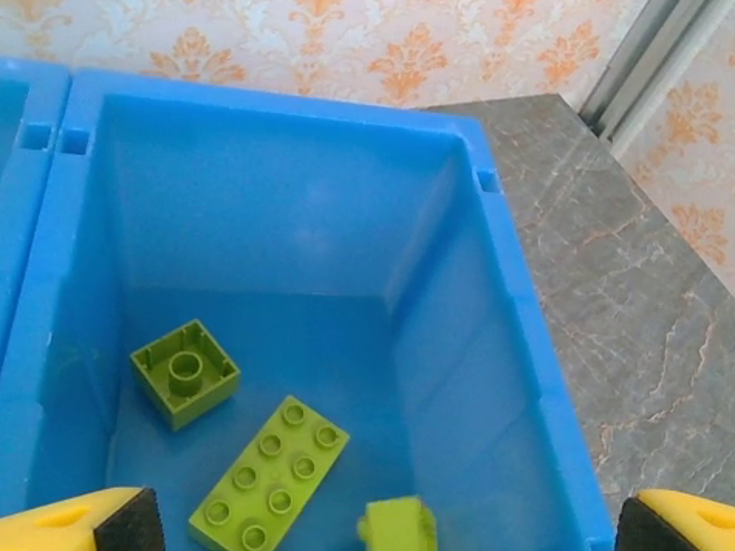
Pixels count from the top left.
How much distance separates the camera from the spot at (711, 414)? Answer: 33.3 cm
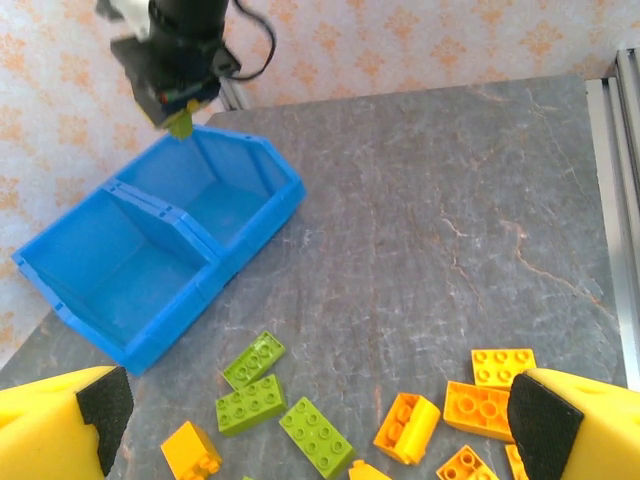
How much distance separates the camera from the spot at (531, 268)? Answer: 39.4 cm
